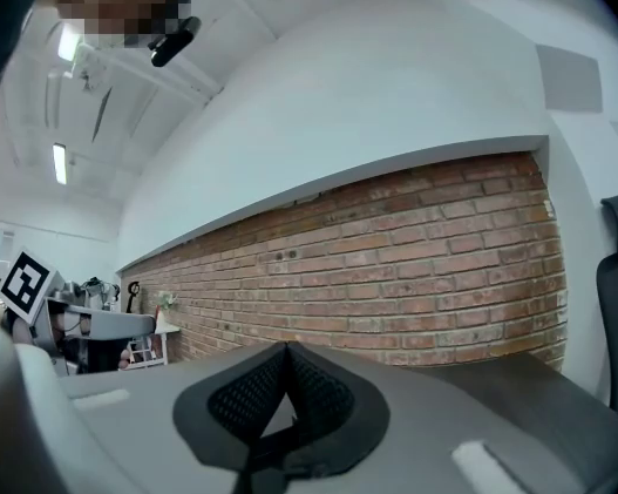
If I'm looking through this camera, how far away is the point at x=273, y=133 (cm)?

74.5 cm.

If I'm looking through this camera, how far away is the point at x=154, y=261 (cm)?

157.2 cm.

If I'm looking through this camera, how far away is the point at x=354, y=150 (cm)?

55.5 cm.

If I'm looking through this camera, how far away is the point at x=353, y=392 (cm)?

5.5 cm.

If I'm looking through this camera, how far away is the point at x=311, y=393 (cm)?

7.6 cm.

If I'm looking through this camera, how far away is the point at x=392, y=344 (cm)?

52.7 cm.

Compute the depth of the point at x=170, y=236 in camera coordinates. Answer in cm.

111.1 cm.

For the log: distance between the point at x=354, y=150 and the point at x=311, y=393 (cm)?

64.1 cm.

